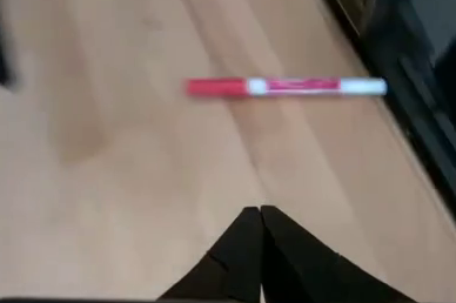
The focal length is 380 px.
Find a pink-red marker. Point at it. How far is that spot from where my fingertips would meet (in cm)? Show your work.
Where the fingertips would meet: at (247, 226), depth ~ 11.0 cm
Pink-red marker: at (286, 88), depth ~ 27.0 cm
Forward = object depth - fingertip depth = 27.0 - 11.0 = 16.0 cm
Right of the fingertips ~ 4.2 cm
Down from the fingertips ~ -7.0 cm
Total distance = sqrt(forward**2 + right**2 + down**2) = sqrt(16.0**2 + 4.2**2 + (-7.0)**2) = 18.0 cm
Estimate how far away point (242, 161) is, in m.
0.264
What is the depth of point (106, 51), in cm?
32.0
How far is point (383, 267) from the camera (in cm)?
22.0
